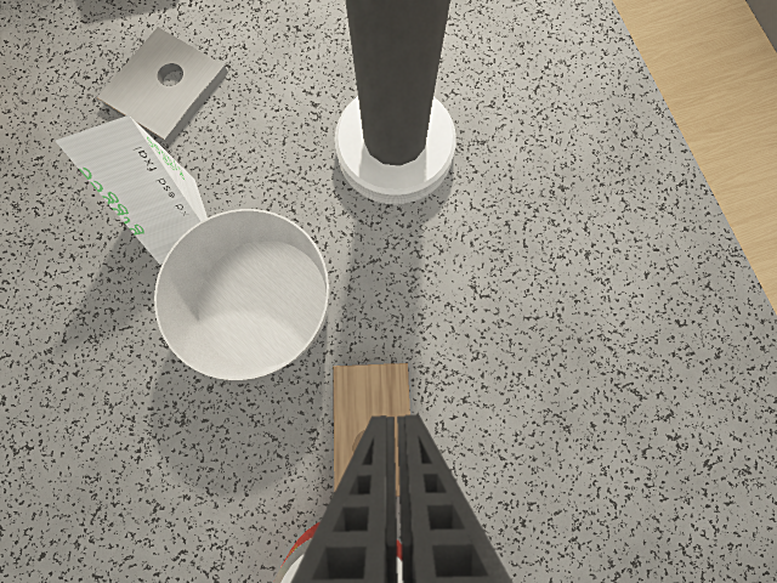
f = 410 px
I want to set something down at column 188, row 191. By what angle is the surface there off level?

about 90°

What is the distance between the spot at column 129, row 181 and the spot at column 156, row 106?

about 96 mm

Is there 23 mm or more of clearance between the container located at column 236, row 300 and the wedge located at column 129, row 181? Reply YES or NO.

NO

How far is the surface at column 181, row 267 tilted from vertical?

about 8°

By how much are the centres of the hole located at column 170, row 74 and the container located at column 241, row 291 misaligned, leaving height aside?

about 199 mm

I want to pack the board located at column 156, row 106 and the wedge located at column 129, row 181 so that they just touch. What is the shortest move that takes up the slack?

about 35 mm

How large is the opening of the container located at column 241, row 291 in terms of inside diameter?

about 105 mm

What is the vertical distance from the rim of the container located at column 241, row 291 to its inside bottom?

about 41 mm

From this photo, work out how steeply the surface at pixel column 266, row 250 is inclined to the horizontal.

about 0°

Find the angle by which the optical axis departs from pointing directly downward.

about 11°

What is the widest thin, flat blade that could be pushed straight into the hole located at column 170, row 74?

about 21 mm

